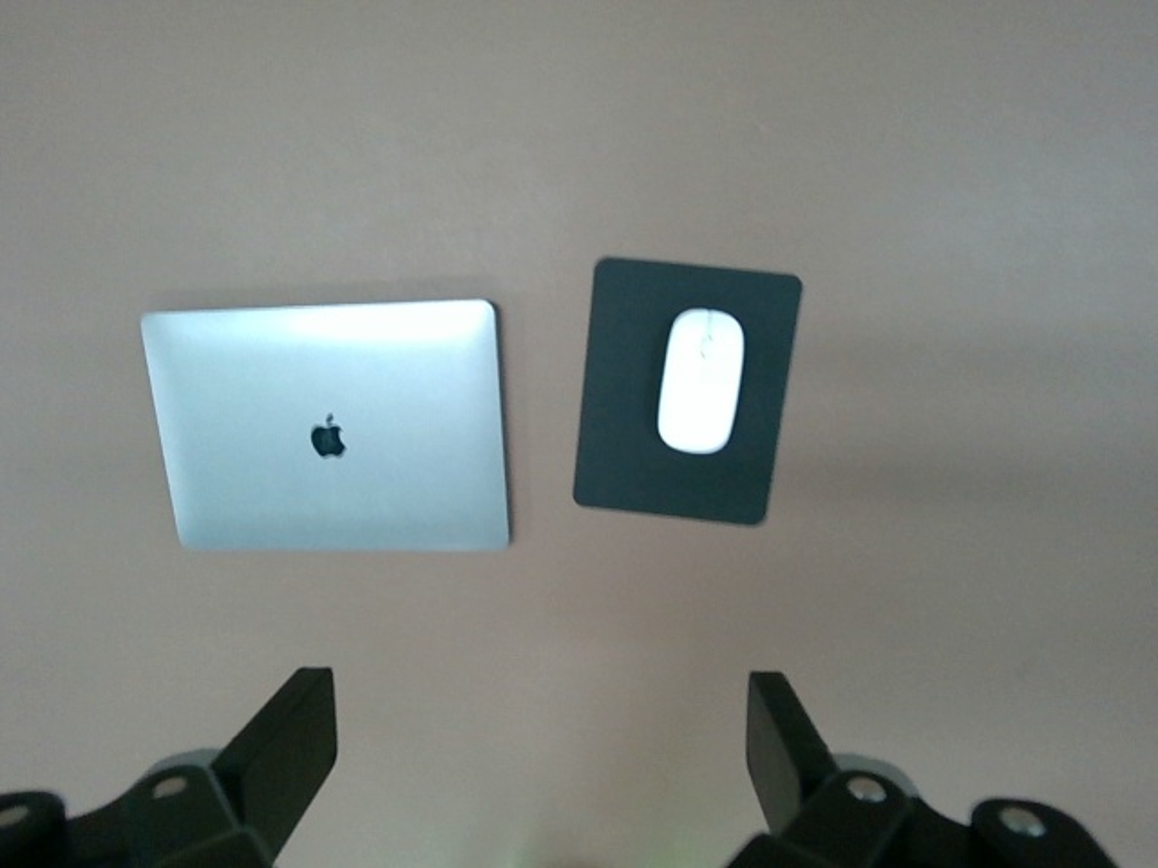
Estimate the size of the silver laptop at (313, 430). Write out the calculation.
Real size ~ 30.5 cm
Opposite edges: (162, 437), (502, 423)
Size in pixels = sqrt((502 - 162)**2 + (437 - 423)**2) = 340 px
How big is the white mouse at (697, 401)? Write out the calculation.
Real size ~ 11.5 cm
Opposite edges: (690, 453), (711, 310)
Size in pixels = sqrt((711 - 690)**2 + (453 - 310)**2) = 145 px
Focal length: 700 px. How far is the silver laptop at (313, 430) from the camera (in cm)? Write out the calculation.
Distance = focal length * real size / size in pixels = 700 * 30.5 / 340 = 62.8 cm
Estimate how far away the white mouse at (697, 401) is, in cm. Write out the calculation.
Distance = focal length * real size / size in pixels = 700 * 11.5 / 145 = 55.5 cm
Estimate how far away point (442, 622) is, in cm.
63.9
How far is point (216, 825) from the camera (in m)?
0.092
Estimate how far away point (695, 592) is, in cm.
61.4
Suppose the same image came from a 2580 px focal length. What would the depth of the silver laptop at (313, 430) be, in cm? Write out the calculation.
Distance = focal length * real size / size in pixels = 2580 * 30.5 / 340 = 231.4 cm
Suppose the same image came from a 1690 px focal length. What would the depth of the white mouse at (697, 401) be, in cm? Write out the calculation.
Distance = focal length * real size / size in pixels = 1690 * 11.5 / 145 = 134.0 cm
